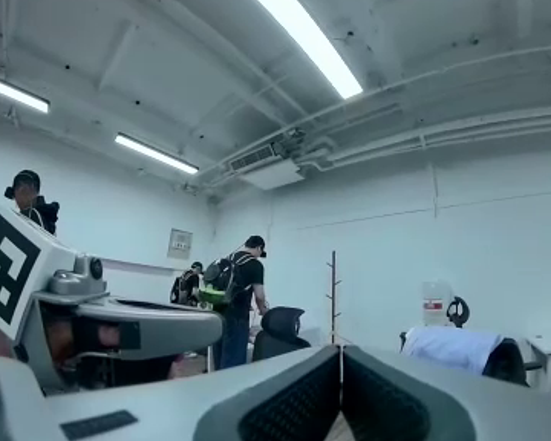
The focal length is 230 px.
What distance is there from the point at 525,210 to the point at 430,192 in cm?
100.8

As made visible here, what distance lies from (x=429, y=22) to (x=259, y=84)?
75.64 inches

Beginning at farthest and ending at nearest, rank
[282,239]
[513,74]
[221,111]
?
[282,239], [221,111], [513,74]

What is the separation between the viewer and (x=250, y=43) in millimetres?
2108

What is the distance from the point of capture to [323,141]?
2.602 m

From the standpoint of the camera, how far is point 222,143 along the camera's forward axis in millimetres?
3641

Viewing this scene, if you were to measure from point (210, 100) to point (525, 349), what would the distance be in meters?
4.324

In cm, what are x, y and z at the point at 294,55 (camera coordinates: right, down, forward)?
(10.5, -170.3, 214.6)

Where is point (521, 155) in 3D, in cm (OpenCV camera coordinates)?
(240.2, -71.7, 143.1)

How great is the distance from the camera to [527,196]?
1331 millimetres

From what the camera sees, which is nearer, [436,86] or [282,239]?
[436,86]

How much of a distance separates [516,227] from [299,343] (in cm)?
217.2

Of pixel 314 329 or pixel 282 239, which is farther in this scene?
pixel 282 239

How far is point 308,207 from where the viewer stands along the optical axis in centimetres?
327.7

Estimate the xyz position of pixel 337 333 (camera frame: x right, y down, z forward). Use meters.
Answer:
(0.660, 1.312, 2.441)

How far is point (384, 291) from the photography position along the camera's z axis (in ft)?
7.146

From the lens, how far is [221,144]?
3667mm

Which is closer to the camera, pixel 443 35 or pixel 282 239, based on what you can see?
pixel 443 35

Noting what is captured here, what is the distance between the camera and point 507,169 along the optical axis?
1.522m

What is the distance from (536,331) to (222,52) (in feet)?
13.353

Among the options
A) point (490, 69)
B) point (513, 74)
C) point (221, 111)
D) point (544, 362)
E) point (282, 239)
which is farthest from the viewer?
point (282, 239)

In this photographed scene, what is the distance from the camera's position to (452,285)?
169.9 centimetres

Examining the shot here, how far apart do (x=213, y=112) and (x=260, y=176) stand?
1.073 meters
